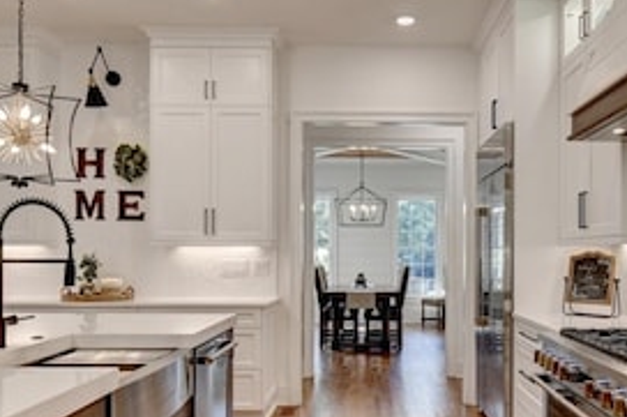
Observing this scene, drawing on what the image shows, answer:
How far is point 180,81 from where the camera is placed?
5170 millimetres

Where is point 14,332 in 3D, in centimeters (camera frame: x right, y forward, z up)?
(-122, 270, -52)

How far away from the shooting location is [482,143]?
4804mm

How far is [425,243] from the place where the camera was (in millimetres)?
11261

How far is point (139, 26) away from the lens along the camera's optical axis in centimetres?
517

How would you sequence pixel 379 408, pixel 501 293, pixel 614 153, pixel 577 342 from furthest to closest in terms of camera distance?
pixel 379 408 > pixel 501 293 > pixel 614 153 > pixel 577 342

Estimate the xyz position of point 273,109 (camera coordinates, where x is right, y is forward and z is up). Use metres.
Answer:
(-0.30, 5.13, 0.76)

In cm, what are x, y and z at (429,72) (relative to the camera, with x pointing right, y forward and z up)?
(99, 541, 112)

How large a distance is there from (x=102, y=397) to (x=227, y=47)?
371 centimetres

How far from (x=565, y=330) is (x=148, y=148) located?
3.85 m

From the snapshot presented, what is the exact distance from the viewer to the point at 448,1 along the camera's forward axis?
4.47 meters

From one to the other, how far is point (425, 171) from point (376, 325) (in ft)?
9.43

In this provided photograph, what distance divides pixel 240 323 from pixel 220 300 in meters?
0.33

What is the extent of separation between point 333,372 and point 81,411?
201 inches

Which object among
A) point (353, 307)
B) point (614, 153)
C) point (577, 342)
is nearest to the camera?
point (577, 342)

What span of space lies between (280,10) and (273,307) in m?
2.22

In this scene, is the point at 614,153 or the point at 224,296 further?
the point at 224,296

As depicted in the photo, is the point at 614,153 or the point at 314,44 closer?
the point at 614,153

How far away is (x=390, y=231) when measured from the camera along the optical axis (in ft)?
36.8

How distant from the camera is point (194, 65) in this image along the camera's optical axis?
5.17m

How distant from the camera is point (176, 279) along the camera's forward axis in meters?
5.45

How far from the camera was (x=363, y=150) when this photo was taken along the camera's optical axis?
9071 millimetres

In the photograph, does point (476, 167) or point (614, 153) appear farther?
point (476, 167)
